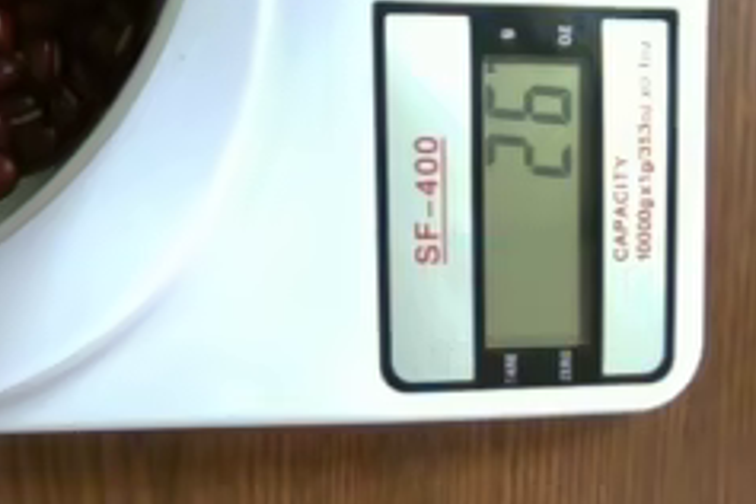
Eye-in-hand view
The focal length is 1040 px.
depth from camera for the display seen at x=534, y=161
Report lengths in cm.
about 18.9 cm
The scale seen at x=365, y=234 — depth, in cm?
about 18.5 cm
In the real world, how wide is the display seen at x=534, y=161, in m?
about 0.019 m
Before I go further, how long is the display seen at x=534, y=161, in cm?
about 5.2 cm
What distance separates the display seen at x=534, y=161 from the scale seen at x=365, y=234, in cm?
about 3.4 cm
